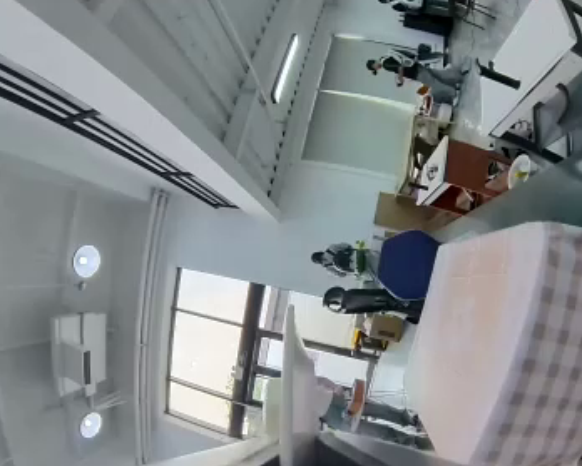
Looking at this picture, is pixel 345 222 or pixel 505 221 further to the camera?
pixel 345 222

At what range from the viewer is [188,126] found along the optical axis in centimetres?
195.4

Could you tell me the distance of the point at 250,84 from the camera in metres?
2.988

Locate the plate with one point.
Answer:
(285, 421)

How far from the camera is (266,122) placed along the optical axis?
156.40 inches

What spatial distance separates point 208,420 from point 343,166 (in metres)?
5.893

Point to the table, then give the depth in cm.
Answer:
(532,356), 31.9 cm

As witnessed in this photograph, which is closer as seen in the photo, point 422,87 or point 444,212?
point 444,212

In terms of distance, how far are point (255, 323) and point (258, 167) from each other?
2.776m

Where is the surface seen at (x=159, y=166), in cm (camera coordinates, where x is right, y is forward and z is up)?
(-165.6, 318.5, 90.7)

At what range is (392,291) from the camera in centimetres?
149.5

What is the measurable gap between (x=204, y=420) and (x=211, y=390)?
800mm

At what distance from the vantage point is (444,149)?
1842mm

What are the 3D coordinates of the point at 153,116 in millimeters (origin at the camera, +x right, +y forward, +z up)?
(-936, 1680, 840)

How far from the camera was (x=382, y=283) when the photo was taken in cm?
154.4

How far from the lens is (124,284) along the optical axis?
4.518 m

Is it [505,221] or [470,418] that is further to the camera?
[505,221]

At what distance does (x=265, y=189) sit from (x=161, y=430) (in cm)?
559.6

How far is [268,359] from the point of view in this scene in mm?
4456
